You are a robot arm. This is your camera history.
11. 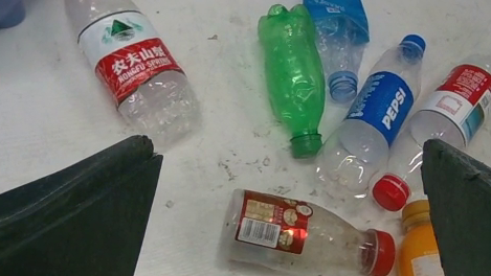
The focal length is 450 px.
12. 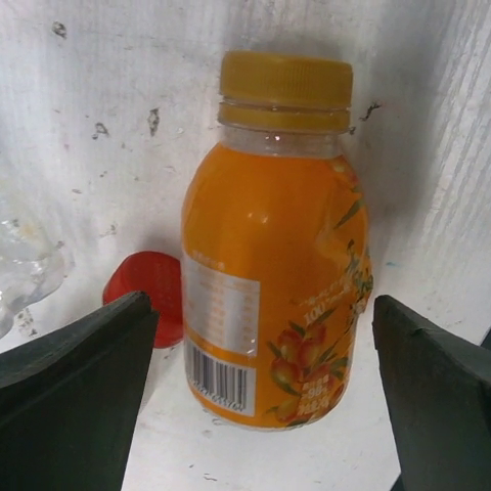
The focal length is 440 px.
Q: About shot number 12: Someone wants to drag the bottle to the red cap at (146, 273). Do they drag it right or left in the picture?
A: Left
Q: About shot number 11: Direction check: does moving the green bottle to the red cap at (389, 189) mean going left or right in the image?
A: Right
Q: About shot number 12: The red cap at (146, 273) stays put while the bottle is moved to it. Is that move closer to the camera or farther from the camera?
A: Farther
